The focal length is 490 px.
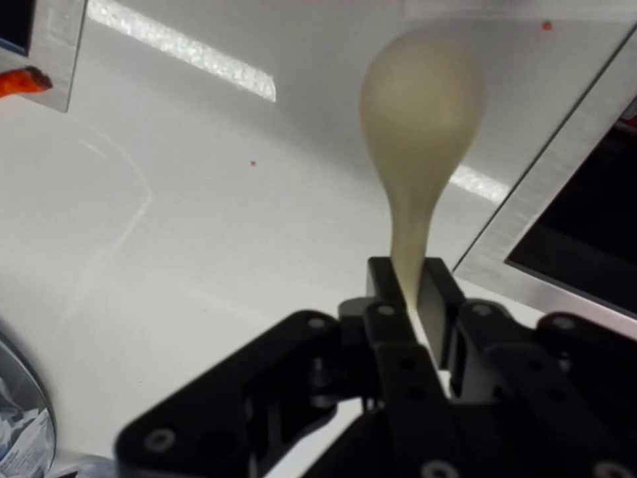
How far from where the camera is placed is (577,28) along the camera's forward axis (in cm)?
17.4

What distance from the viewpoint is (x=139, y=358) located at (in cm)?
26.4

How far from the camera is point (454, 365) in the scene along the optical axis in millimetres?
132

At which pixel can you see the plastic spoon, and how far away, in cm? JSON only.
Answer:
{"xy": [424, 99], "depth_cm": 14.5}

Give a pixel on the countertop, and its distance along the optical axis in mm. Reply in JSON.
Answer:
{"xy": [205, 239], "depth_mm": 223}

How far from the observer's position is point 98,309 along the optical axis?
0.246 metres

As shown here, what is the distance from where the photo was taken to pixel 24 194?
0.703 feet

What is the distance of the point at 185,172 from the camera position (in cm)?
20.6

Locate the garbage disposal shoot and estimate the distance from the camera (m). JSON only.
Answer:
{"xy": [56, 39], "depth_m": 0.180}

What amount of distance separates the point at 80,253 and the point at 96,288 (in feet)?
0.066

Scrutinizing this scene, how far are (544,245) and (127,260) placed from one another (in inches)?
7.81

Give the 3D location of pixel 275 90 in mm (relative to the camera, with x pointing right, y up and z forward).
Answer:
(-17, 57, 187)

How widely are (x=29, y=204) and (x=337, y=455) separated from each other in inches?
7.66

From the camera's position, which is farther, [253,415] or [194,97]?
[194,97]

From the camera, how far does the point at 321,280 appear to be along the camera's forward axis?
0.765ft

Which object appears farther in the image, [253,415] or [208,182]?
[208,182]

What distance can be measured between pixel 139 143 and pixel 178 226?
0.132ft

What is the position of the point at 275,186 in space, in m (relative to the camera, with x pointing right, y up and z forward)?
(-0.019, 0.022, 0.208)

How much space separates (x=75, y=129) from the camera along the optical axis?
0.198 m

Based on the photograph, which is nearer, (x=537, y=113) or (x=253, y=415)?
(x=253, y=415)
